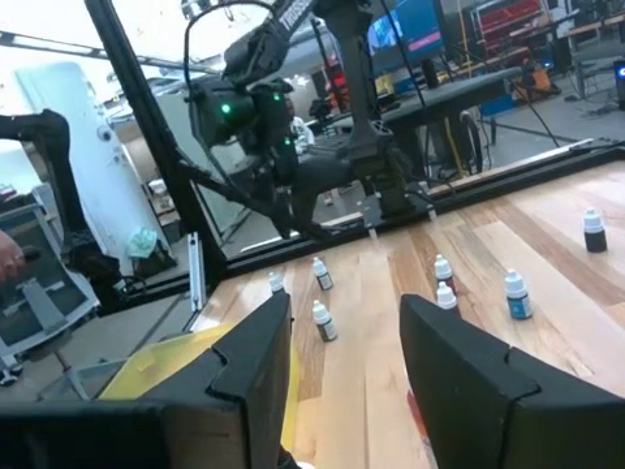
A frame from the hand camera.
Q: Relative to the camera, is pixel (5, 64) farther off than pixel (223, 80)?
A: Yes
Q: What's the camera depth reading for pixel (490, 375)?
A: Approx. 0.064 m
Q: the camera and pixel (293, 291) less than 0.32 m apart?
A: No
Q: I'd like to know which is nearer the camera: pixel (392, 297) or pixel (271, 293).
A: Pixel (392, 297)
